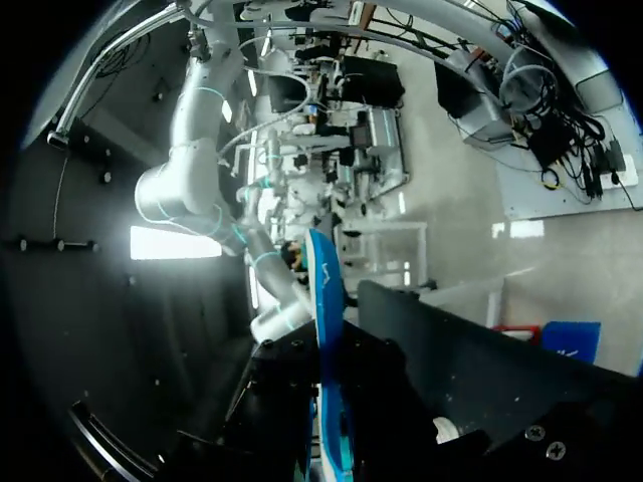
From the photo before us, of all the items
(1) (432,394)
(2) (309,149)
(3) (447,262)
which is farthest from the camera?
(2) (309,149)

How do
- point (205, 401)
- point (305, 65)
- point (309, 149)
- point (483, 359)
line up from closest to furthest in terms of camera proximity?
point (483, 359) < point (309, 149) < point (205, 401) < point (305, 65)

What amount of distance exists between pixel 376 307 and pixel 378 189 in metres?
1.82

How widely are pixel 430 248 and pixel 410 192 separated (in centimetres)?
52.7

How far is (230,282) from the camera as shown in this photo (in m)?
4.78

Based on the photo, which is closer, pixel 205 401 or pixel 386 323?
pixel 386 323

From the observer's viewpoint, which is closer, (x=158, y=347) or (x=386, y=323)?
(x=386, y=323)

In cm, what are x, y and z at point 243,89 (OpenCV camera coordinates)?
(-214.6, -401.5, 400.7)

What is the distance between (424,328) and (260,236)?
540mm

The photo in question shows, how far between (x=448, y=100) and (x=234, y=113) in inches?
198.15

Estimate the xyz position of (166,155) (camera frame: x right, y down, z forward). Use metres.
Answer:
(-2.316, -1.320, 2.178)

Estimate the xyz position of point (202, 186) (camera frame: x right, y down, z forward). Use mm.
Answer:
(-232, -113, 334)

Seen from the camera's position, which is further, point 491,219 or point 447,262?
point 447,262

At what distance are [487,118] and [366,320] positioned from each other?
0.84 metres

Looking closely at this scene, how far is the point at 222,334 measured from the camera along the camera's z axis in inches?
162.53

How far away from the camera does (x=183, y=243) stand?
2.10 metres

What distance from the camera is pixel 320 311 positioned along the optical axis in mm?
89

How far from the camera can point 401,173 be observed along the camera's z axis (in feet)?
5.39

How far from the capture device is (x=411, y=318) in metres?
0.38

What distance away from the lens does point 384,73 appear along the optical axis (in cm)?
140.5

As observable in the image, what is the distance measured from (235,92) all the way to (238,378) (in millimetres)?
6480

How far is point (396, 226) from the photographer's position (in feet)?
4.80

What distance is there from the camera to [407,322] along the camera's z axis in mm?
400
